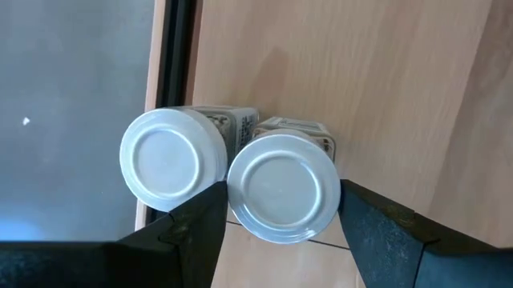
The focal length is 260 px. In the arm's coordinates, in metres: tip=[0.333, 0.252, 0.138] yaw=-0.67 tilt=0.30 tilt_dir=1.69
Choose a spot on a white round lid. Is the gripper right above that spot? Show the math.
White round lid: at (284, 181)
Where the gripper would land: (282, 191)
Gap right in the picture ≈ 0.001 m
Gap up in the picture ≈ 0.006 m
Picture right, in the arm's axes = (cos(yaw), sin(yaw)) = (cos(-0.67), sin(-0.67)) = (0.784, -0.621)
Picture up, in the arm's axes = (-sin(yaw), cos(yaw)) = (0.621, 0.784)
Move = gap right × picture right + gap up × picture up = 0.001 × (0.784, -0.621) + 0.006 × (0.621, 0.784) = (0.005, 0.004) m
Goal = tip + move = (0.333, 0.252) + (0.005, 0.004) = (0.338, 0.256) m
Distance to move = √(0.005² + 0.004²) = 0.006 m
Lined up (within 0.02 m)? 0.006 < 0.02, so yes
